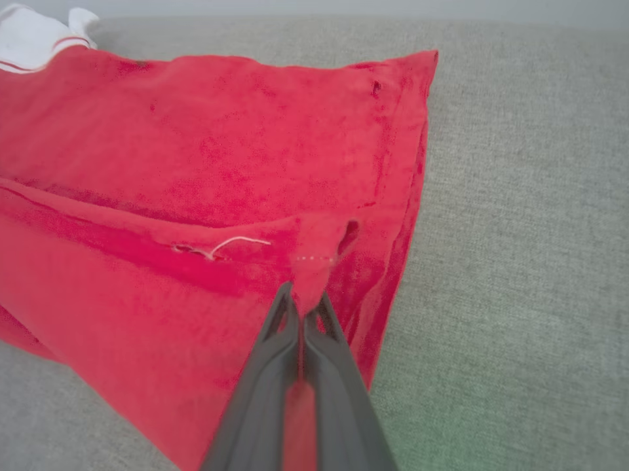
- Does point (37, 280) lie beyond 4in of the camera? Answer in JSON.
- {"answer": true}
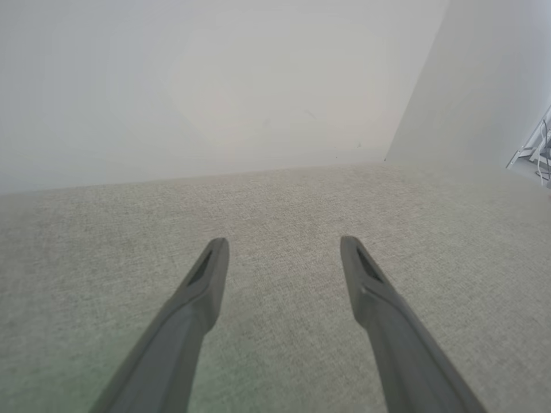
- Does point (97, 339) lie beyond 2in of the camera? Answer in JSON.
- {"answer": true}
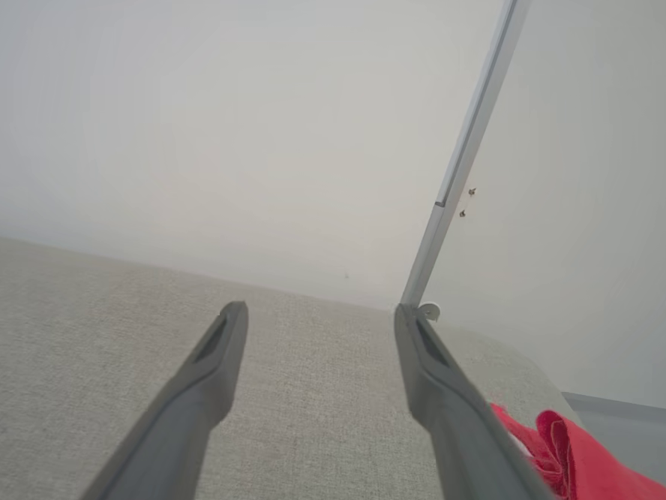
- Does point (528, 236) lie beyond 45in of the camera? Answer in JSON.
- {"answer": false}
